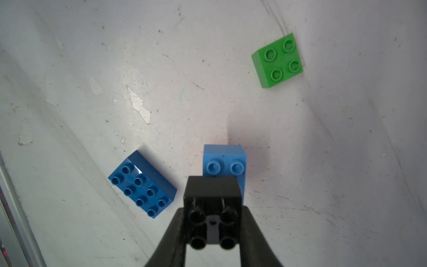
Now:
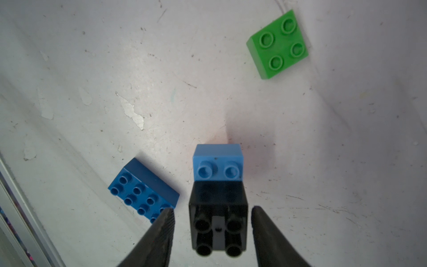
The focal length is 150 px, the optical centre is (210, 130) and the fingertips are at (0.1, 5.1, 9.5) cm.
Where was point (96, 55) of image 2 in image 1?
[112, 49]
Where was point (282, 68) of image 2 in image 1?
[281, 80]
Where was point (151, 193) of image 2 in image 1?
[151, 184]
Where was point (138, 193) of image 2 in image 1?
[139, 184]
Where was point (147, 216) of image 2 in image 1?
[144, 208]
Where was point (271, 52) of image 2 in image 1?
[273, 65]
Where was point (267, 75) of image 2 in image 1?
[269, 84]
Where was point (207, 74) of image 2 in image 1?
[214, 79]
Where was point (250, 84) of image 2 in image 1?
[252, 91]
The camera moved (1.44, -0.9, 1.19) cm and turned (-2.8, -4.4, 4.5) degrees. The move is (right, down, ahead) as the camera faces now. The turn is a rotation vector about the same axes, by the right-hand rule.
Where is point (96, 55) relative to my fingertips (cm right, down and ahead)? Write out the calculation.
In image 1: (112, 49)
Lens distortion: small
Without the rotation = (112, 49) rotated by (2.8, 4.4, -4.5) degrees = (119, 51)
Disparity in x = 119 − 96 = 23 px
Pixels from centre = 119 − 210 = -91 px
Depth = (focal length × move right − pixels from centre × move ahead) ÷ disparity = (150 × 1.44 − (-91) × 1.19) ÷ 23 = (216 − (-108.29)) ÷ 23 = 324.29 ÷ 23 = 14.1 cm
Right of the camera ≈ -10.7 cm
Down from the camera ≈ -6.6 cm
Offset = (right, down, depth) − fingertips = (-10.7, -6.6, 14.1) − (0.1, 5.1, 9.5) = (-10.8, -11.7, 4.6) cm
Would closing now pinch that exact spot? no
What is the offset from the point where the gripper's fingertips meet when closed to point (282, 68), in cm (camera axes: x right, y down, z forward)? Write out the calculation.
In image 1: (281, 80)
Lens distortion: small
Without the rotation = (281, 80) rotated by (2.8, 4.4, -4.5) degrees = (292, 63)
Disparity in x = 292 − 282 = 10 px
Pixels from centre = 292 − 210 = 82 px
Depth = (focal length × move right − pixels from centre × move ahead) ÷ disparity = (150 × 1.44 − 82 × 1.19) ÷ 10 = (216 − 97.58) ÷ 10 = 118.42 ÷ 10 = 11.8 cm
Right of the camera ≈ 5.7 cm
Down from the camera ≈ -4.6 cm
Offset = (right, down, depth) − fingertips = (5.7, -4.6, 11.8) − (0.1, 5.1, 9.5) = (5.6, -9.7, 2.3) cm
Would closing now pinch that exact spot? no
